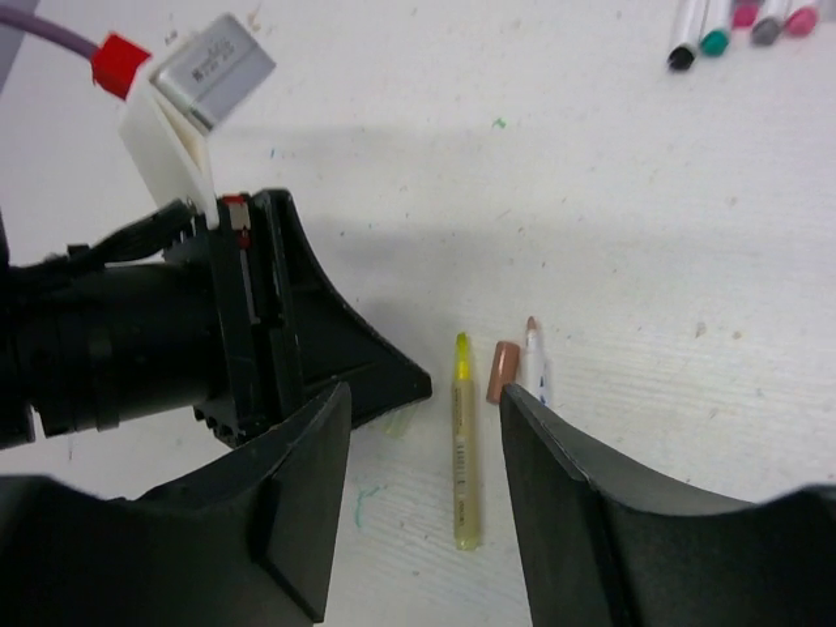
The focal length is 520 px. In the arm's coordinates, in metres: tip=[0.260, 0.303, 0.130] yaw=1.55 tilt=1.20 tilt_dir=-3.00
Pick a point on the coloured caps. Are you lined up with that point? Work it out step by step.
Coloured caps: at (715, 41)
Where the gripper would land, going straight down: (512, 421)
Gap right in the image ~ 0.115 m
Gap up in the image ~ 0.185 m
Image right, in the arm's axes = (cos(yaw), sin(yaw)) = (cos(1.55), sin(1.55)) = (0.021, 1.000)
Image up, in the arm's axes = (-sin(yaw), cos(yaw)) = (-1.000, 0.021)
Move = gap right * image right + gap up * image up = 0.115 * (0.021, 1.000) + 0.185 * (-1.000, 0.021) = (-0.183, 0.119) m
Target = tip + move = (0.260, 0.303) + (-0.183, 0.119) = (0.077, 0.422) m
Length of the move = sqrt((-0.183)**2 + 0.119**2) = 0.218 m
Lined up (within 0.02 m)? 0.218 >= 0.02, so no
